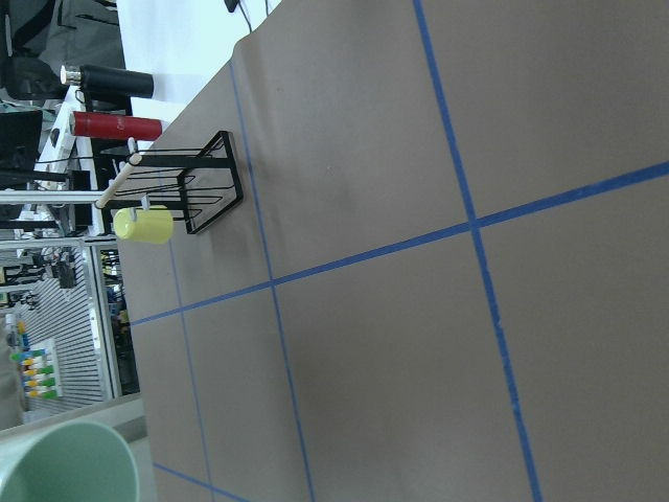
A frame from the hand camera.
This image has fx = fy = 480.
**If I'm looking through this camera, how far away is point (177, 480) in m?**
1.220m

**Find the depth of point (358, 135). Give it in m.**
0.615m

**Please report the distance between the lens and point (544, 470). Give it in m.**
0.458m

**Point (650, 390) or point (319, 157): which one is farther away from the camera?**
point (319, 157)

